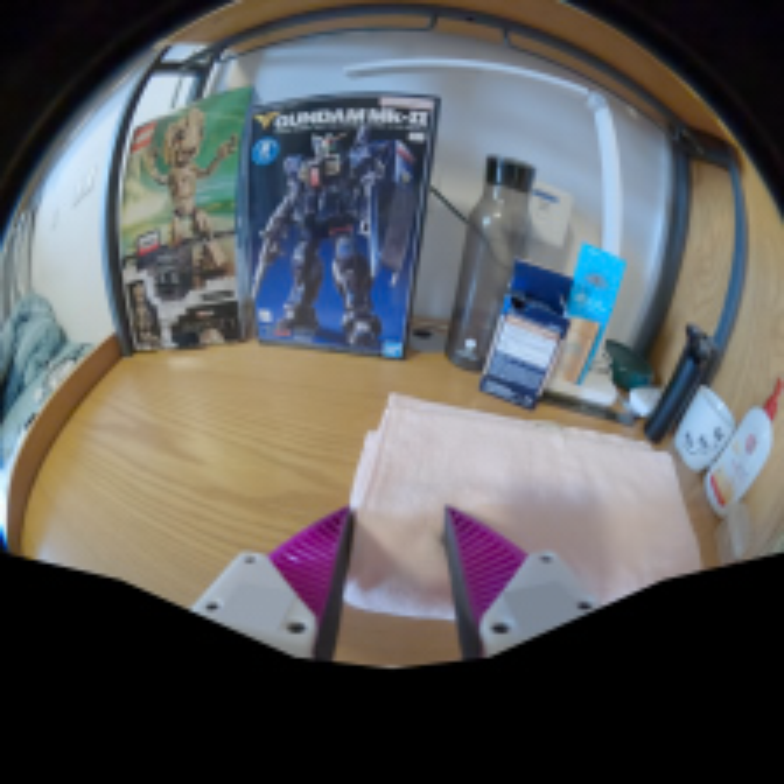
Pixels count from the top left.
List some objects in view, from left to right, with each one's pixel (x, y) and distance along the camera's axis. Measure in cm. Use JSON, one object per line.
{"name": "Gundam model kit box", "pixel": [337, 187], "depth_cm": 24.2}
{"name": "gray water bottle", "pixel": [495, 232], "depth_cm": 27.3}
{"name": "dark blue box", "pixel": [530, 330], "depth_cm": 27.1}
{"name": "light blue box", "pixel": [593, 295], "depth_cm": 26.7}

